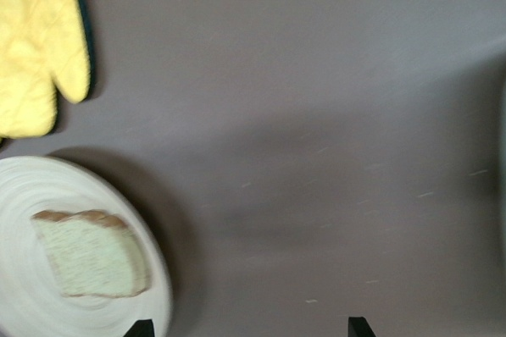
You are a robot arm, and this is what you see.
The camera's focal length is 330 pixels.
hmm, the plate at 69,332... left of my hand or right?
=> left
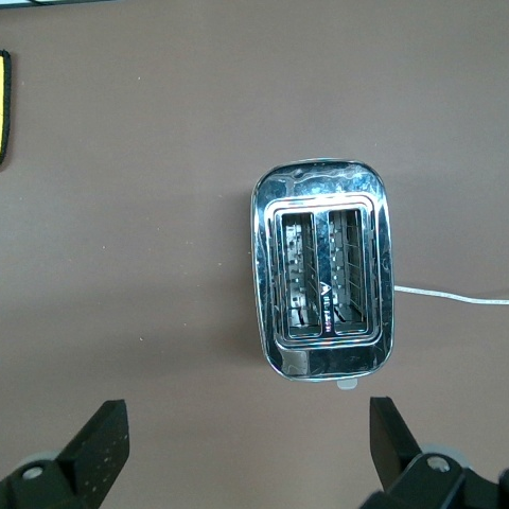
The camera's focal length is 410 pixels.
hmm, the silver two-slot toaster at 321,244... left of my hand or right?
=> right
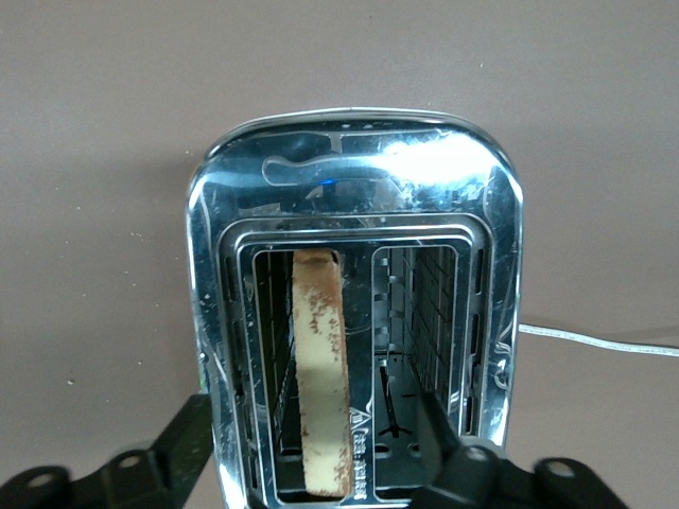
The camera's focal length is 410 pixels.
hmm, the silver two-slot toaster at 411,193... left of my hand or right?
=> right
